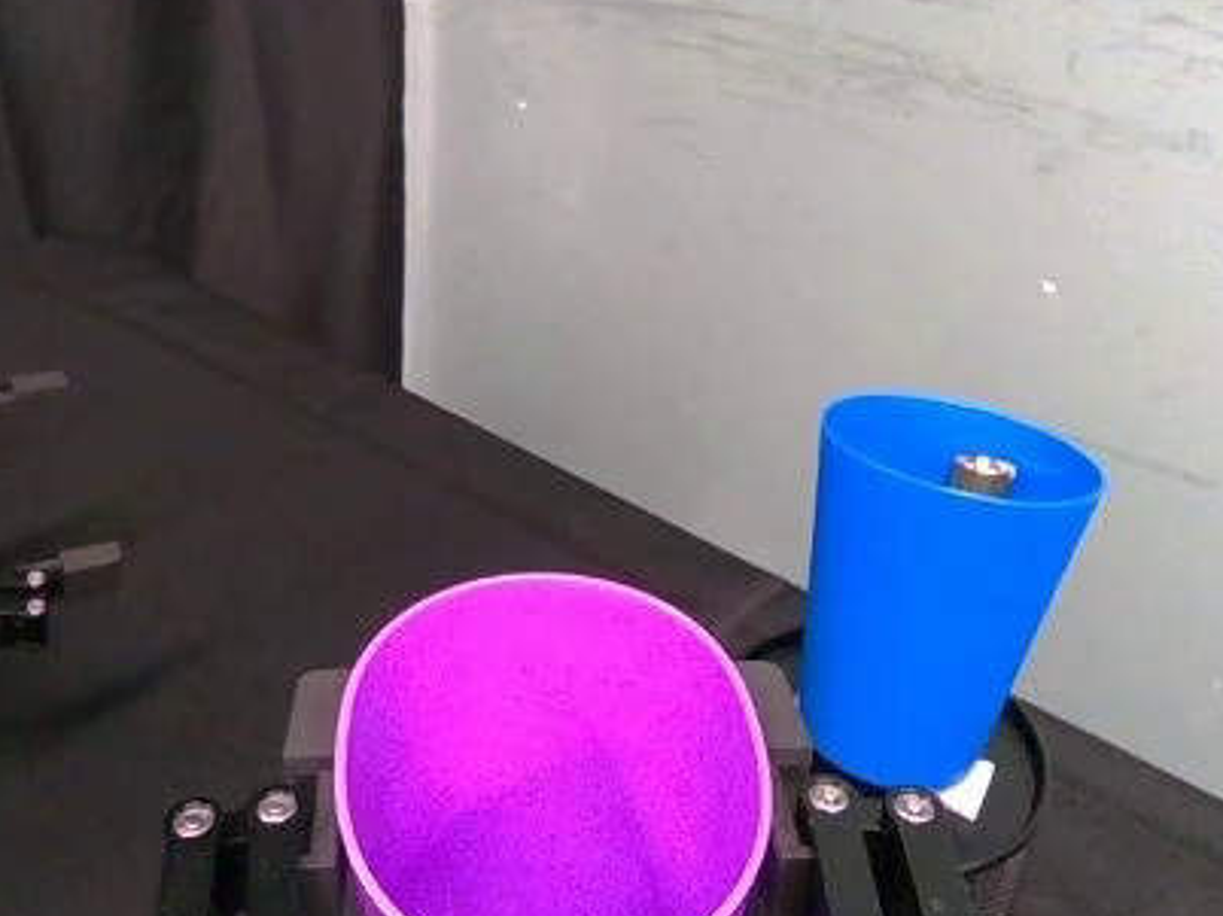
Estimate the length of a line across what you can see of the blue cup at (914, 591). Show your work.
True size ≈ 5.1 cm
Edge pixels: (812, 583), (1048, 603)
Size in pixels = √((1048 − 812)² + (603 − 583)²) = 237 px
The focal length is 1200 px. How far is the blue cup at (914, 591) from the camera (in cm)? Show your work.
Distance from the camera = focal length × true size ÷ size in pixels = 1200 × 5.1 ÷ 237 = 25.8 cm
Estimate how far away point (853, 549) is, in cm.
27.0
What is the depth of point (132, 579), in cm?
51.8
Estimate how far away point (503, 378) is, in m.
1.04
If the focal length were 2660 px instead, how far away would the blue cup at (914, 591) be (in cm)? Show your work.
Distance from the camera = focal length × true size ÷ size in pixels = 2660 × 5.1 ÷ 237 = 57.2 cm
